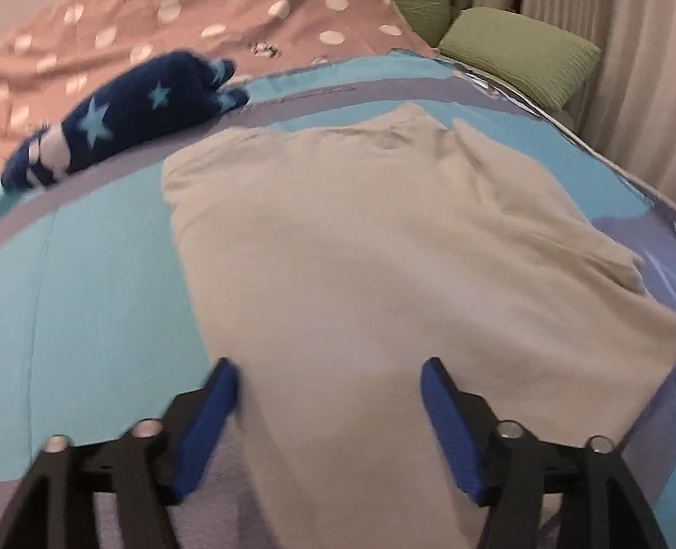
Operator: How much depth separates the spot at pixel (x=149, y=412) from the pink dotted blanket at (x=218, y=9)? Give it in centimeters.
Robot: ~56.3 cm
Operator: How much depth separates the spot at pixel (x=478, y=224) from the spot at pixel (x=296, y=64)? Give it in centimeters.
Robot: ~48.0 cm
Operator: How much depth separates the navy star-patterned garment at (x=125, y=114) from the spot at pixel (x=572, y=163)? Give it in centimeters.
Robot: ~5.9 cm
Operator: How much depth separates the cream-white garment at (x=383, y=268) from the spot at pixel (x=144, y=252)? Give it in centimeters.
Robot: ~2.8 cm
